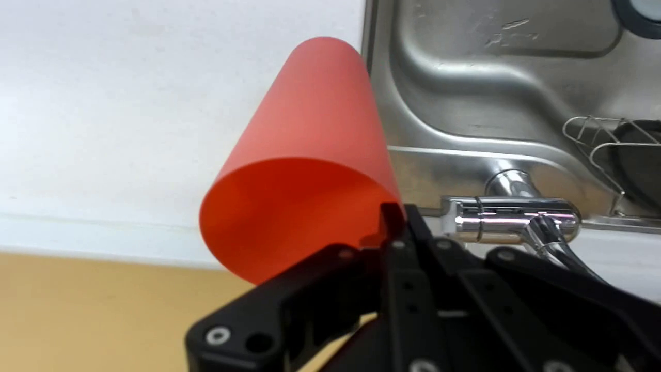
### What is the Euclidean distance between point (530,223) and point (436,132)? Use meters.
It's about 0.138 m.

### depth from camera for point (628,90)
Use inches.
Roughly 22.6 in from the viewpoint.

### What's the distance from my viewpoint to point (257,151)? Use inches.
Looks like 5.8 in.

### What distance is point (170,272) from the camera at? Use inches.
I'd estimate 18.1 in.

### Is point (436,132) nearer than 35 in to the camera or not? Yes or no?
Yes

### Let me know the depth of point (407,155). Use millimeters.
Close to 442 mm.

